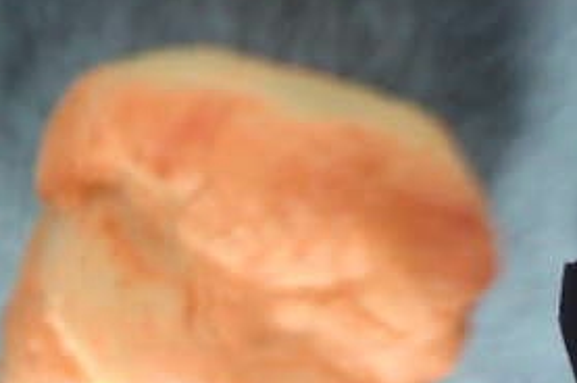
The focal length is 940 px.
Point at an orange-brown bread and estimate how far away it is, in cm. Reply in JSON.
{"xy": [261, 265], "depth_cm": 10.6}
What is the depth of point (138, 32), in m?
0.14
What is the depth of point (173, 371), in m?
0.11
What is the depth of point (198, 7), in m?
0.14
